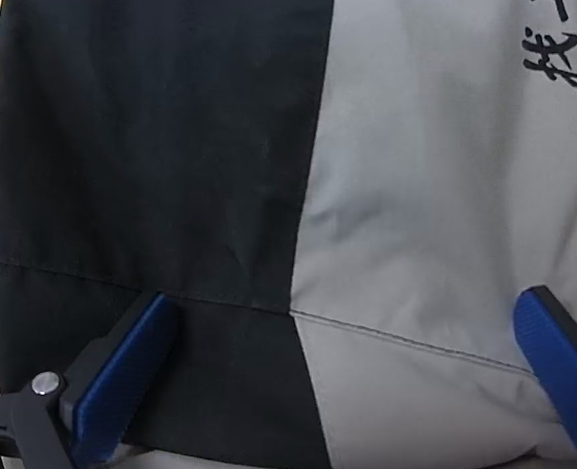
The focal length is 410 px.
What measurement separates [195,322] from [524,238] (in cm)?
10.1

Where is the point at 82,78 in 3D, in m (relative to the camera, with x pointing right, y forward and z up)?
(-0.079, 0.134, 0.054)

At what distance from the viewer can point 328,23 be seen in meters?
0.13

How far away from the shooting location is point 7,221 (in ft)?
0.42

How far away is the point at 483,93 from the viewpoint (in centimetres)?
11.7

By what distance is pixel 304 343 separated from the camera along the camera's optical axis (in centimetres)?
11.1

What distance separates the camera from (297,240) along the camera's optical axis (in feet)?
0.40

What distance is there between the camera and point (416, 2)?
0.12 m

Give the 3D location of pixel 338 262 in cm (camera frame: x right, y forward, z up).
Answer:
(1.4, 11.8, -0.8)

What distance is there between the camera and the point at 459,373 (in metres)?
0.10

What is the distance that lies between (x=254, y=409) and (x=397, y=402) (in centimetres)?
3.7

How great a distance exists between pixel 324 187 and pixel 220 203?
32 millimetres

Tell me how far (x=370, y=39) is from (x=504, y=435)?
12.6cm

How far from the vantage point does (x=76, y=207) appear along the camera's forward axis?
0.432ft

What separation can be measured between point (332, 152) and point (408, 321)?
0.183 feet

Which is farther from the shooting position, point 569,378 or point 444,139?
point 444,139

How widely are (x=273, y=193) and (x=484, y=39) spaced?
3.47 inches

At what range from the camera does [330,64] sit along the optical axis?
0.12m

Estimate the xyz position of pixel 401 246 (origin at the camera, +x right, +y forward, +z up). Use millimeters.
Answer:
(32, 116, -4)

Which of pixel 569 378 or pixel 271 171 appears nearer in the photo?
pixel 569 378

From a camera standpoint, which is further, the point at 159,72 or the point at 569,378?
the point at 159,72
